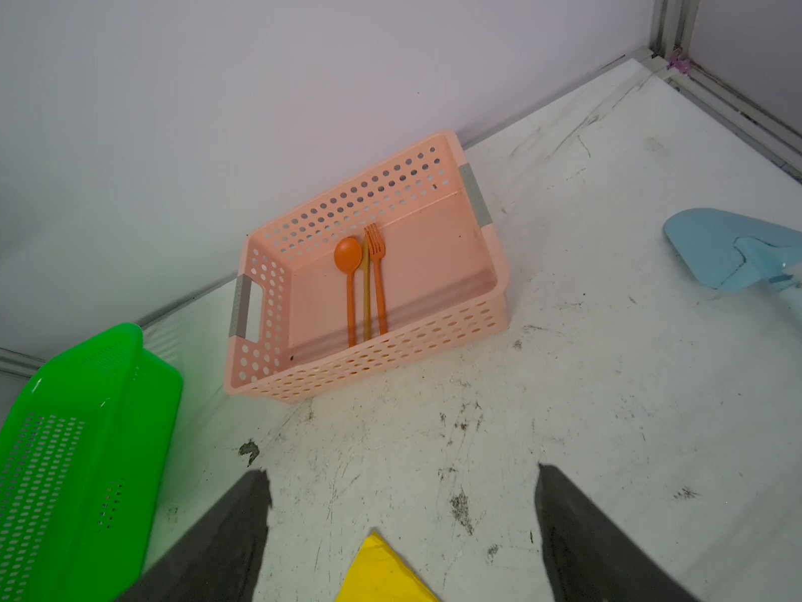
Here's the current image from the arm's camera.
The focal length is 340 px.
If a second camera were placed far out along the first camera's view direction, facing back at it, which object would it see as closer, the light-blue trowel near (x=735, y=249) or the spoon near (x=347, y=256)? Answer in JSON. Answer: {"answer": "the spoon"}
Is a small leftward camera yaw a good way to centre the light-blue trowel near (x=735, y=249)? Answer in JSON. Answer: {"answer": "no"}
For an observer opposite the camera and looking at it, does the spoon near (x=347, y=256) appear to the left of the light-blue trowel near (x=735, y=249)? Answer in JSON. Answer: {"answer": "no"}
Suppose we store range-from-camera for the light-blue trowel near (x=735, y=249) and the spoon near (x=347, y=256). Which gets the maximum of the two ranges, the light-blue trowel near (x=735, y=249) or the spoon near (x=347, y=256)? Answer in JSON. Answer: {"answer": "the spoon"}
